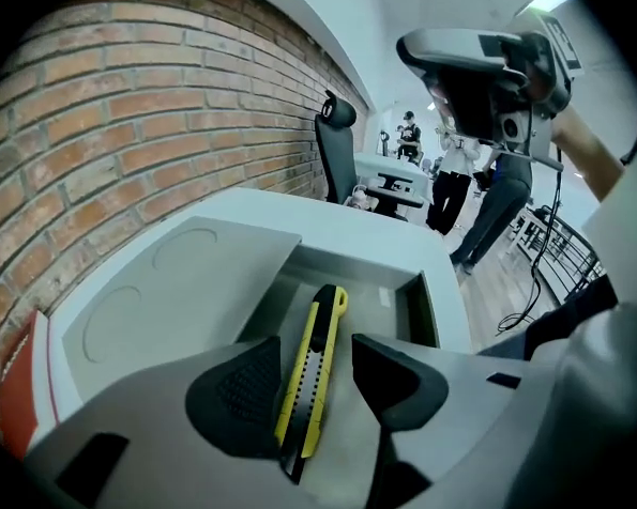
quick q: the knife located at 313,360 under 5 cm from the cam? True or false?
false
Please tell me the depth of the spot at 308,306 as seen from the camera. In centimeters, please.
16.1
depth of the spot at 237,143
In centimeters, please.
40.9
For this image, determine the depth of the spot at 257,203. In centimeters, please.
35.9
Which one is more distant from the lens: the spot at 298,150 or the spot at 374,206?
spot at 374,206
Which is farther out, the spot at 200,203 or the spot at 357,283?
spot at 200,203
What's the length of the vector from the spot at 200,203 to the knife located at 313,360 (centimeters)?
45.1
